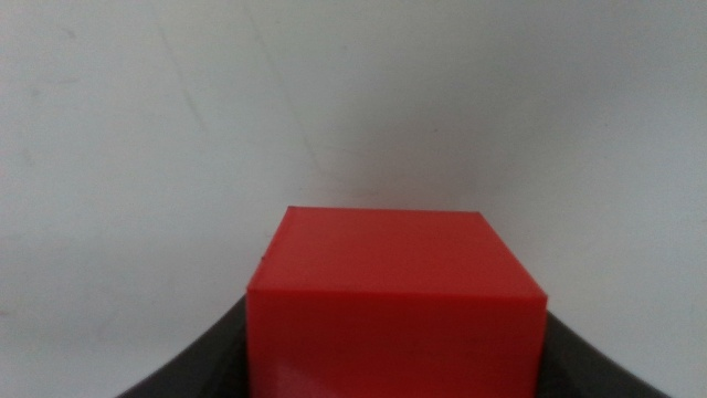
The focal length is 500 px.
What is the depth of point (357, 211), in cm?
13.9
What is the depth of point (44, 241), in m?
0.154
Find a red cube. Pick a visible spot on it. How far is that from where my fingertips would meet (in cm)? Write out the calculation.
Where the fingertips would meet: pixel (381, 331), depth: about 11.9 cm
Red cube: pixel (396, 302), depth: about 9.0 cm
Ahead = object depth - fingertip depth = 9.0 - 11.9 = -2.9 cm
Right of the fingertips: about 0.1 cm
Down from the fingertips: about -1.3 cm
Distance = sqrt(ahead^2 + right^2 + down^2) = sqrt((-2.9)^2 + 0.1^2 + (-1.3)^2) = 3.2 cm
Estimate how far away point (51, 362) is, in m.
0.164
